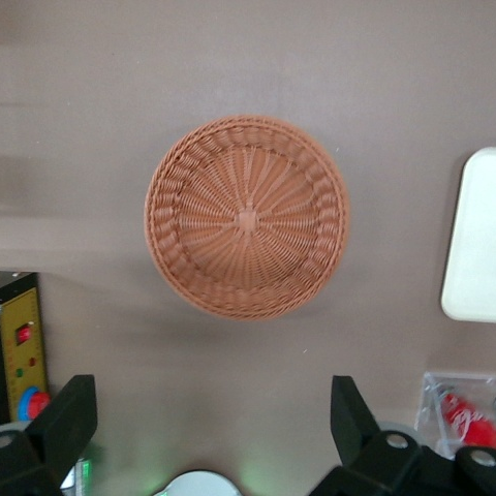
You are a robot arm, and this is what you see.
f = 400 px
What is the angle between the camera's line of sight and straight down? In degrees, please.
11°
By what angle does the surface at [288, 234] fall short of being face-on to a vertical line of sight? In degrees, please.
2°
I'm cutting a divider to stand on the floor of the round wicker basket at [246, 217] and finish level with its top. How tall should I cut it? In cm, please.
4.6 cm
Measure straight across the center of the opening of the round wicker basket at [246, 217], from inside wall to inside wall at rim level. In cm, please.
27.3 cm
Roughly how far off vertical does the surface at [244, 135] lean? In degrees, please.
35°
